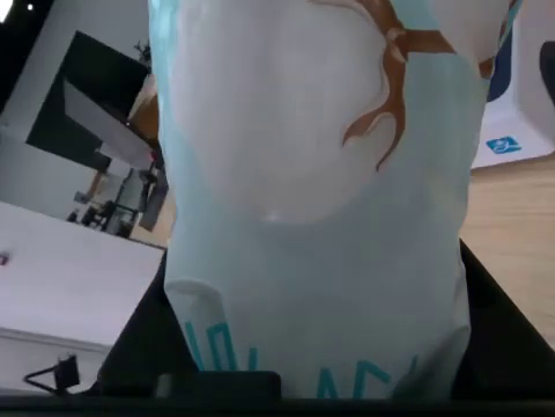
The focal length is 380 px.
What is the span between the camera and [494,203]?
0.262 meters

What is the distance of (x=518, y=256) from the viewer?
0.237 meters

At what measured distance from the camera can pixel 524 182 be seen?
25.1cm

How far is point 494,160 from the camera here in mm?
264

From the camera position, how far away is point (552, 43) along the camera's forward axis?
255 mm

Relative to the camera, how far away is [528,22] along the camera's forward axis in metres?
0.245

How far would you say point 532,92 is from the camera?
0.235m

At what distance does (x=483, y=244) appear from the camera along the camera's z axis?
258 mm

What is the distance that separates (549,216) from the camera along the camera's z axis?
0.756ft

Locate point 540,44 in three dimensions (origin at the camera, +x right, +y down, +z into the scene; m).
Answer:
(0.177, -0.110, 0.248)
